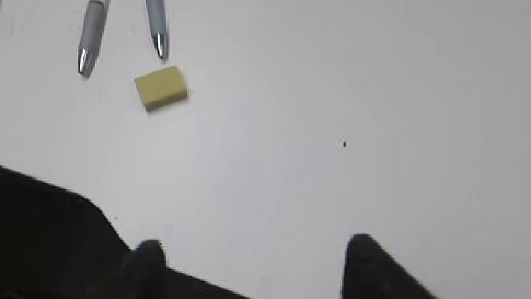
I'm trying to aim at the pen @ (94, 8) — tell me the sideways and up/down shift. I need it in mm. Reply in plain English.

105 mm to the left and 21 mm up in the tool frame.

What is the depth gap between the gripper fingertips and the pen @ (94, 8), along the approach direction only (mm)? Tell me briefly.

Approx. 280 mm.

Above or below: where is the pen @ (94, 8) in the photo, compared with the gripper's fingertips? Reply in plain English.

In the photo, the pen @ (94, 8) is above the gripper's fingertips.

